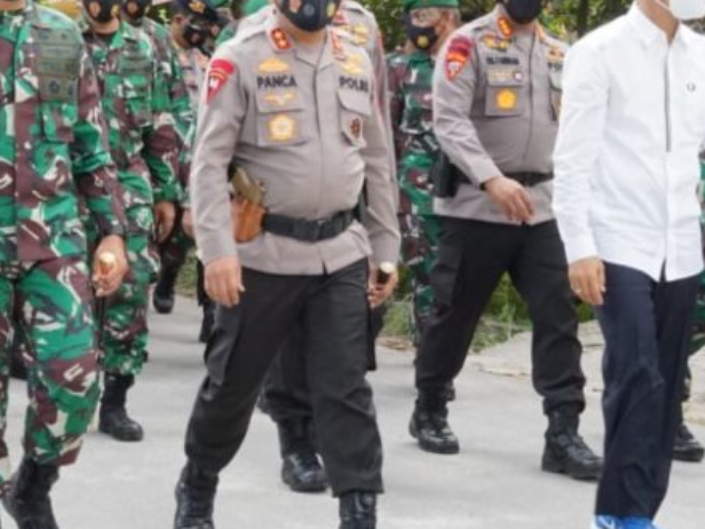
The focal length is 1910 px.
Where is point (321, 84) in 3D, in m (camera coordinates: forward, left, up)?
(6.05, 0.10, 0.57)

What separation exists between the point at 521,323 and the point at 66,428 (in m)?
6.64

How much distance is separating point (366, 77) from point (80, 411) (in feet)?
4.74

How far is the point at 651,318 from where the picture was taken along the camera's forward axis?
5955mm

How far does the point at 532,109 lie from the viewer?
7.86 m

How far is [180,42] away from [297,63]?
5.53 metres

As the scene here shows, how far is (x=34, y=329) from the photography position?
560 centimetres

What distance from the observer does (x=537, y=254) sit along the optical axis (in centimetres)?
776

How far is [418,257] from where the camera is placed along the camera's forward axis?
980 centimetres

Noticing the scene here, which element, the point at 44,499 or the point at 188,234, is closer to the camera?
the point at 44,499

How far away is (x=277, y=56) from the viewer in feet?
19.7

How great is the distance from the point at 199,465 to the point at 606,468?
1351mm

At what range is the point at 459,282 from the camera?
788 cm

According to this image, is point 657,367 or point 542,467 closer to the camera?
point 657,367

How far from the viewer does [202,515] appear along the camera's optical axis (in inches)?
253

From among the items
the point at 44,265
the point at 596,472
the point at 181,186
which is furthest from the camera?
the point at 181,186

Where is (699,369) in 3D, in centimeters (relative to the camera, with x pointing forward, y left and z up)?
(1061, -192, -58)

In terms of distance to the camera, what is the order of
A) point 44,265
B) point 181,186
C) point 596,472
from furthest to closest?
point 181,186, point 596,472, point 44,265

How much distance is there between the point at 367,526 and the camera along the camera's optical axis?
5956mm

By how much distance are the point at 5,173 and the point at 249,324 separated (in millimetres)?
931

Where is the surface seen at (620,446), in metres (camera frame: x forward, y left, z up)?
(5.99, -0.84, -0.57)

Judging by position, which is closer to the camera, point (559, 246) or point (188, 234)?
point (559, 246)

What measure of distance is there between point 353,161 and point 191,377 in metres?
4.07
